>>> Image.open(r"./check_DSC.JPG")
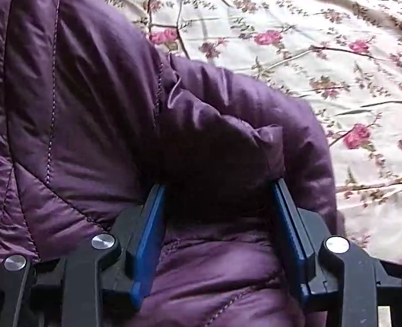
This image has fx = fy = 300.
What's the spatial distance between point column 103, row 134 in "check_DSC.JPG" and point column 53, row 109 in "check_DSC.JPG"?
19 mm.

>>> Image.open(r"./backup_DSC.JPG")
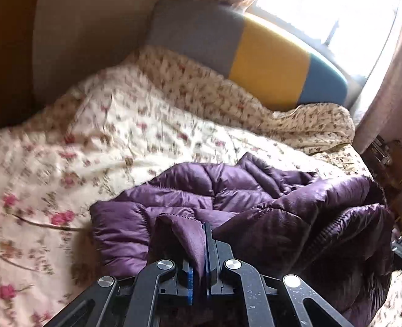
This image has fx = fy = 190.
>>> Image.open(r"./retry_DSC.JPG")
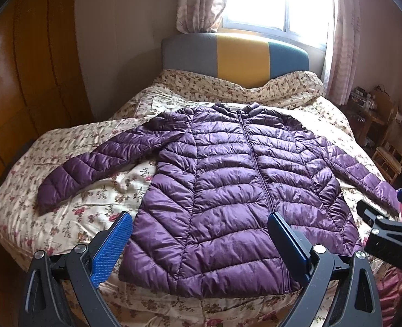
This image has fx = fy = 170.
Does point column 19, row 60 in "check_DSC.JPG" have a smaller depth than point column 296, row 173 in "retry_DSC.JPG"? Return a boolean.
True

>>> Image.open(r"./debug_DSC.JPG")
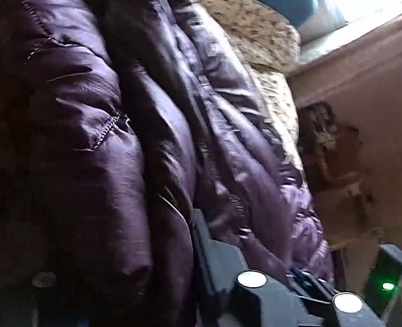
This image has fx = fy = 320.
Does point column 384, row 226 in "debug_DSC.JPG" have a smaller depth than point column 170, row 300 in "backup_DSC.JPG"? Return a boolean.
False

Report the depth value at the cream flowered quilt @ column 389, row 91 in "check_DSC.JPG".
229 mm.

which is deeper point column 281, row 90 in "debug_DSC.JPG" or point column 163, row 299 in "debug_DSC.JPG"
Point column 281, row 90 in "debug_DSC.JPG".

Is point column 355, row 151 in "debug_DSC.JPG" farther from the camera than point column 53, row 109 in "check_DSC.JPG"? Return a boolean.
True

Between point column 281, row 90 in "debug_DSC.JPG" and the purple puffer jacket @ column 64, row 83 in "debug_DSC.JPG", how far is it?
1298 mm.

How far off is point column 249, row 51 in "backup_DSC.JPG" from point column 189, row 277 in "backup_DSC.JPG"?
836 mm.

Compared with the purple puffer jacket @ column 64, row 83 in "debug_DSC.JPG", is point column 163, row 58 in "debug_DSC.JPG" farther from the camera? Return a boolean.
True

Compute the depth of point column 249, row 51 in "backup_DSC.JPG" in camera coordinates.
686 mm.

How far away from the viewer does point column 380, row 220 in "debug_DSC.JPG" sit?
2649 mm.

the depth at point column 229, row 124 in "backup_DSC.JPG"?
799 mm.

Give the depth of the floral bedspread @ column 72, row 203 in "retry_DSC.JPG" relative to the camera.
283 mm.

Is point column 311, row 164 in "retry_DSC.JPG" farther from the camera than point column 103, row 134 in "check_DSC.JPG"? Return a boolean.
True

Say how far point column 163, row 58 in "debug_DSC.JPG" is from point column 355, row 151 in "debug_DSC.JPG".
2423 mm.

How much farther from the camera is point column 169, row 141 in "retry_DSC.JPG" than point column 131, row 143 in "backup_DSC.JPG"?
78 mm.

